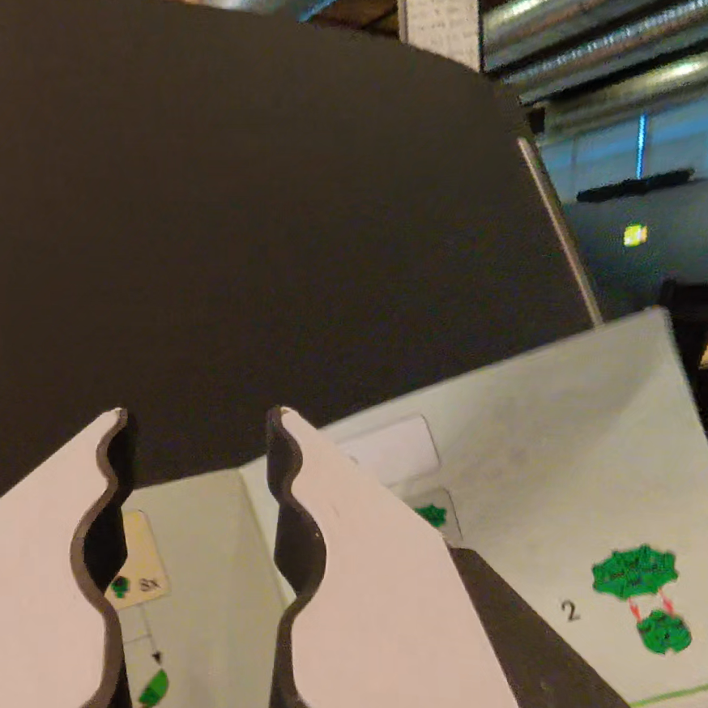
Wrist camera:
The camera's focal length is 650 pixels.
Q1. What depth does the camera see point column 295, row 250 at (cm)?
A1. 26.7

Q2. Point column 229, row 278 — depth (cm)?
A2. 23.9

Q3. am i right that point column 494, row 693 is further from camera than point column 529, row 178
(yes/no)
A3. No.

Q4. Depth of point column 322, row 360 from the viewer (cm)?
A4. 25.4

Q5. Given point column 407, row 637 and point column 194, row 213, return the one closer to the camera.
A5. point column 407, row 637

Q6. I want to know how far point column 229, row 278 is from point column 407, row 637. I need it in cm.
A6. 18.0

